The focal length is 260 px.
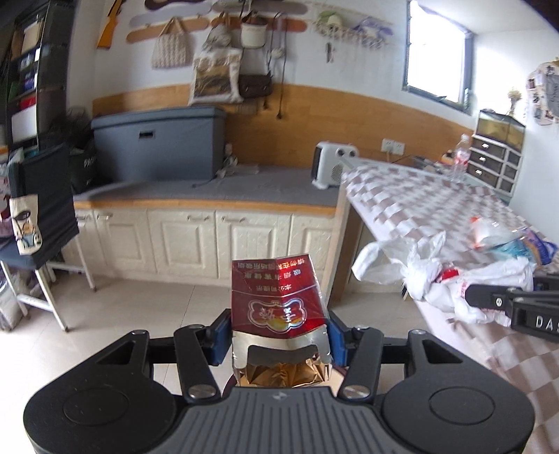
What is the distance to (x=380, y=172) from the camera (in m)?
0.750

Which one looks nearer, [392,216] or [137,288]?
[392,216]

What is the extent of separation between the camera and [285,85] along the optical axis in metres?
1.315

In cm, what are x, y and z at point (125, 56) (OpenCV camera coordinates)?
(-101.0, -131.3, 111.2)

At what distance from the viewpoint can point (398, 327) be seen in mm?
1203

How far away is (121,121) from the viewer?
1047 millimetres

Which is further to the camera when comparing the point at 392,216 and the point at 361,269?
the point at 392,216

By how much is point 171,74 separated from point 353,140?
4.074 feet

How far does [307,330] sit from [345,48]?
5.655ft

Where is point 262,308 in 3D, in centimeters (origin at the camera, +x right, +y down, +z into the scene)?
(-0.8, 2.7, 13.2)

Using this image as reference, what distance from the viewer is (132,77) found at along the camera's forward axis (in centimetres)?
120.6

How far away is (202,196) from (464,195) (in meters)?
1.061

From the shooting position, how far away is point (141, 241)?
121.4 centimetres

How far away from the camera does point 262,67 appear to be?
1.240 metres

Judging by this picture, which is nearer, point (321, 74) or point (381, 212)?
point (381, 212)

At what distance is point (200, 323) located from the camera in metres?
1.147

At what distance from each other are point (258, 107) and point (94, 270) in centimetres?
139.9
